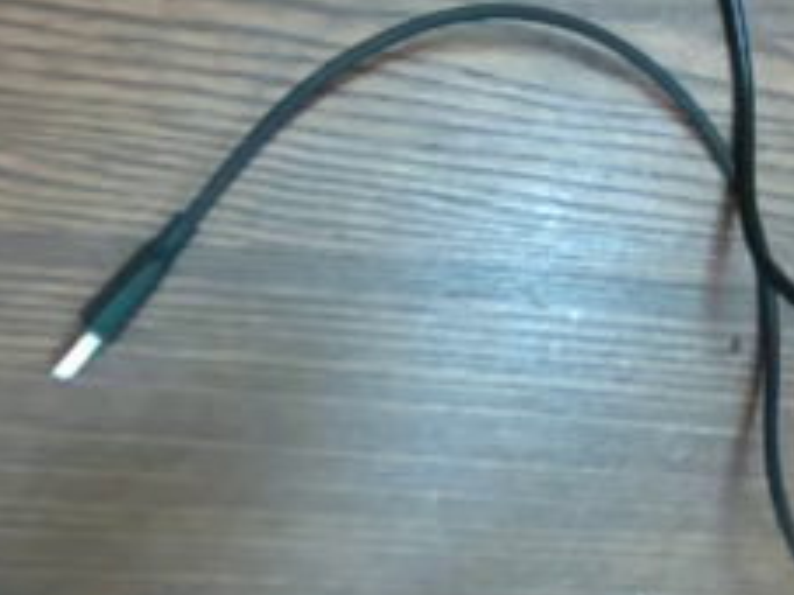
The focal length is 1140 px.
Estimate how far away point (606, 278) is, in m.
0.318
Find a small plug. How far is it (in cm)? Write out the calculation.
Location: (124, 295)
Edges: (54, 376), (166, 247)
Span in pixels = √((166 - 54)² + (376 - 247)²) = 171 px
Actual span ≈ 4.3 cm
Depth = focal length × actual span / span in pixels = 1140 × 4.3 / 171 = 28.7 cm
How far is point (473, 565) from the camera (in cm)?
30.6
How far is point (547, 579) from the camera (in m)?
0.309
